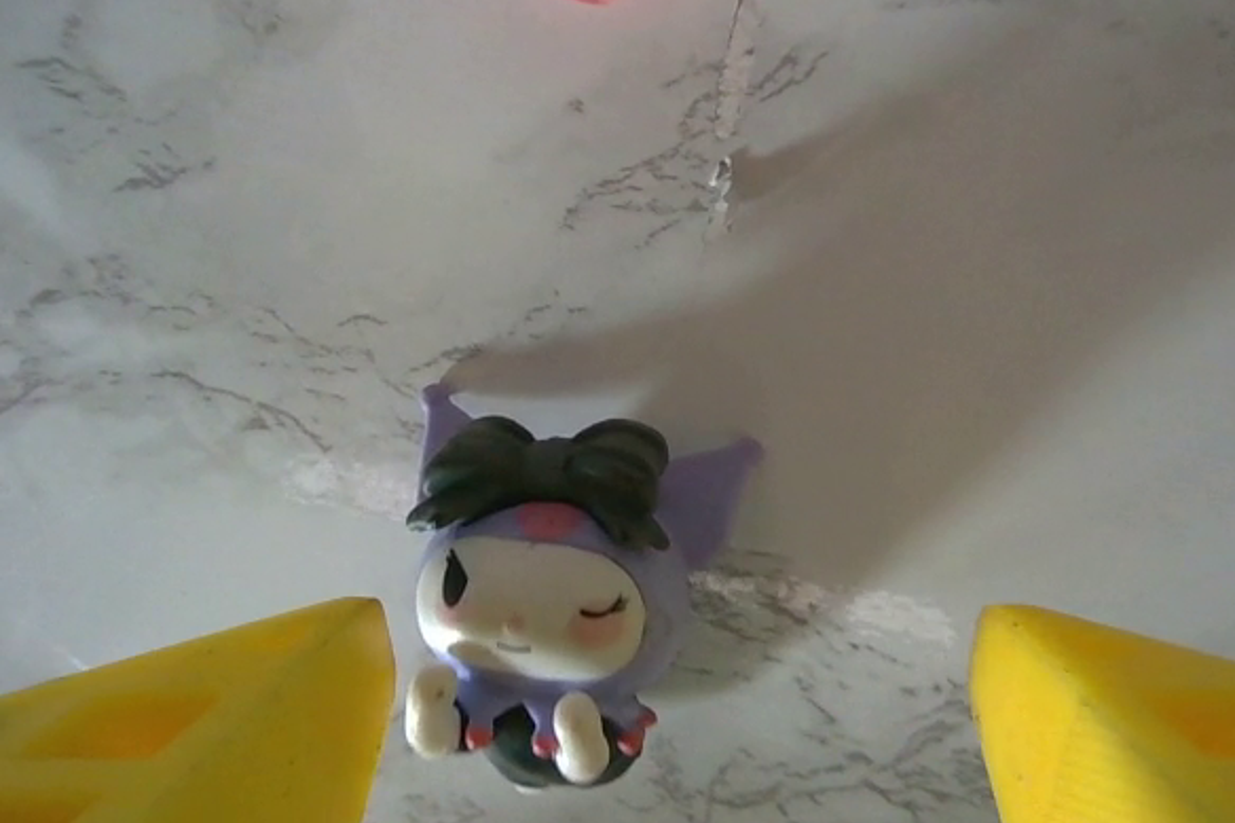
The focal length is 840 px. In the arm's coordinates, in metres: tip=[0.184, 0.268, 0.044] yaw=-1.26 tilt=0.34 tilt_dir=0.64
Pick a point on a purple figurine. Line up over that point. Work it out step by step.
Purple figurine: pixel (540, 604)
Spot straight below the gripper: (691, 605)
Error right in the image ~ -0.016 m
Error up in the image ~ 0.004 m
Image right, in the arm's axes = (cos(yaw), sin(yaw)) = (cos(-1.26), sin(-1.26)) = (0.306, -0.952)
Image up, in the arm's axes = (-sin(yaw), cos(yaw)) = (0.952, 0.306)
Move = error right * image right + error up * image up = -0.016 * (0.306, -0.952) + 0.004 * (0.952, 0.306) = (-0.001, 0.016) m
Target = tip + move = (0.184, 0.268) + (-0.001, 0.016) = (0.183, 0.284) m
Length of the move = sqrt((-0.001)**2 + 0.016**2) = 0.016 m
Lined up already (within 0.02 m)? 0.016 < 0.02, so yes
